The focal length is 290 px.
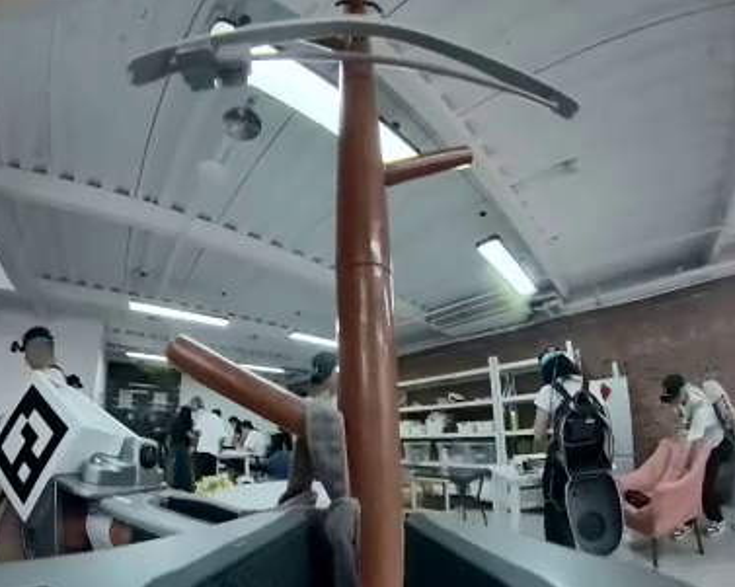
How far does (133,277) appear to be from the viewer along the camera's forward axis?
307.4 cm

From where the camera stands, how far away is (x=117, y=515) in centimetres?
8.9

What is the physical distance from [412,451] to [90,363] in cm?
496.2

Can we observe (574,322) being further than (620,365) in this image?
Yes

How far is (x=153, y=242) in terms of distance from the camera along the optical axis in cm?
259.0

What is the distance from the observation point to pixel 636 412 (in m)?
2.471

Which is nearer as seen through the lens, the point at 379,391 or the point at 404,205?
the point at 379,391

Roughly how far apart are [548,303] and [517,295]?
42.0cm

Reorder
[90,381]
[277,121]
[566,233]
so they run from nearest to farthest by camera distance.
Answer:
[277,121], [566,233], [90,381]

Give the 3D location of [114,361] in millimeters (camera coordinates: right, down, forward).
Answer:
(-4057, 863, 3751)

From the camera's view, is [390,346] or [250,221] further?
[250,221]

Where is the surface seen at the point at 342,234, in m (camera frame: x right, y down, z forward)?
(-0.014, -0.032, 0.166)

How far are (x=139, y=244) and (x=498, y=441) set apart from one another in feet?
14.824

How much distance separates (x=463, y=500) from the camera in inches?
94.61

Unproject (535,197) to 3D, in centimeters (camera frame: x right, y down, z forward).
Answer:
(137.3, -84.5, 231.9)

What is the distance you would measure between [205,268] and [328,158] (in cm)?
189.8

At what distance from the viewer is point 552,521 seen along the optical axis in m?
1.172

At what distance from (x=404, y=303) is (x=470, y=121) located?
255.4cm

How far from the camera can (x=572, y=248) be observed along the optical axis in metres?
2.858

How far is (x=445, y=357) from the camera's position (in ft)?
14.310

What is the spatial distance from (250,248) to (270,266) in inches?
10.70

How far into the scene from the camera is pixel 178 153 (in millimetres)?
1819

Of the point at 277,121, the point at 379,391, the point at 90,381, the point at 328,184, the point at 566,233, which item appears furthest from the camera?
the point at 90,381
